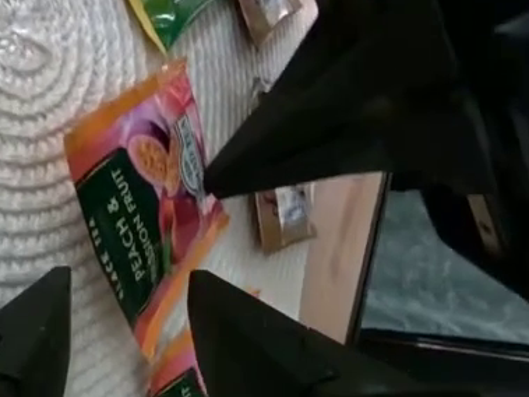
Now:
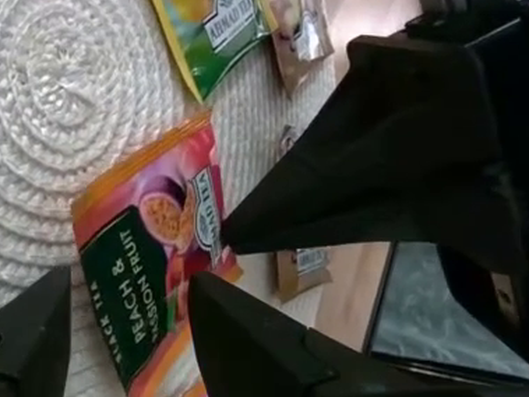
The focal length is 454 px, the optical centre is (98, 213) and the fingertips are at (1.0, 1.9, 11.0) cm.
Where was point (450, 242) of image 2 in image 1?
[422, 168]
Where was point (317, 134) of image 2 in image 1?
[291, 77]
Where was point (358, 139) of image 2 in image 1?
[326, 72]
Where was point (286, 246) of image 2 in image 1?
[267, 186]
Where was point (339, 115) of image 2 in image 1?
[310, 56]
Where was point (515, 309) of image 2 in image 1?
[496, 239]
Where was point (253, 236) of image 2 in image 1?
[234, 180]
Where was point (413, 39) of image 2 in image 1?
out of view
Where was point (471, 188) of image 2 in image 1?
[437, 113]
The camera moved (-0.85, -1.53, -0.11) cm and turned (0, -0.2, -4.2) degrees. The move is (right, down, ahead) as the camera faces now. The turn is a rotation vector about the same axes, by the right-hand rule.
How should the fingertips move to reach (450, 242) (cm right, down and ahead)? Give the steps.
In image 1: (422, 168)
Lens distortion: small
Without the rotation = (422, 168) rotated by (0, 0.2, 4.2) degrees = (427, 192)
Parallax in y = 192 − 242 = -50 px
Pixels from centre = 192 − 213 = -21 px
Depth = (focal length × move down − pixels from centre × move ahead) / parallax = (454 × (-1.53) − (-21) × (-0.11)) / (-50) = (-694.62 − 2.31) / (-50) = -696.93 / (-50) = 13.9 cm
Right of the camera = (x − centre x) × depth / focal length = (450 − 98) × 13.9 / 454 = 10.8 cm
Down from the camera = (y − centre y) × depth / focal length = (242 − 213) × 13.9 / 454 = 0.9 cm
Offset = (right, down, depth) − fingertips = (10.8, 0.9, 13.9) − (1.0, 1.9, 11.0) = (9.8, -1.0, 2.9) cm
Between the fingers? no
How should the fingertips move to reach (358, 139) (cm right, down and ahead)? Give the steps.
In image 1: (326, 72)
Lens distortion: small
Without the rotation = (326, 72) rotated by (0, 0.2, 4.2) degrees = (338, 89)
Parallax in y = 89 − 139 = -50 px
Pixels from centre = 89 − 213 = -124 px
Depth = (focal length × move down − pixels from centre × move ahead) / parallax = (454 × (-1.53) − (-124) × (-0.11)) / (-50) = (-694.62 − 13.64) / (-50) = -708.26 / (-50) = 14.2 cm
Right of the camera = (x − centre x) × depth / focal length = (358 − 98) × 14.2 / 454 = 8.1 cm
Down from the camera = (y − centre y) × depth / focal length = (139 − 213) × 14.2 / 454 = -2.3 cm
Offset = (right, down, depth) − fingertips = (8.1, -2.3, 14.2) − (1.0, 1.9, 11.0) = (7.1, -4.2, 3.2) cm
Between the fingers? no
